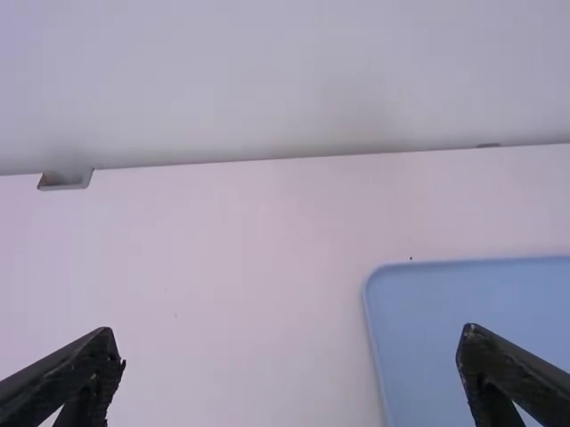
depth of the surface at (517, 359)
Report lengths in inches. Digits only. 3
depth of the surface at (539, 288)
Report lengths in inches. Digits only. 14
depth of the surface at (472, 120)
Report lengths in inches. Digits only. 18
depth of the surface at (402, 117)
Report lengths in inches. Digits only. 18
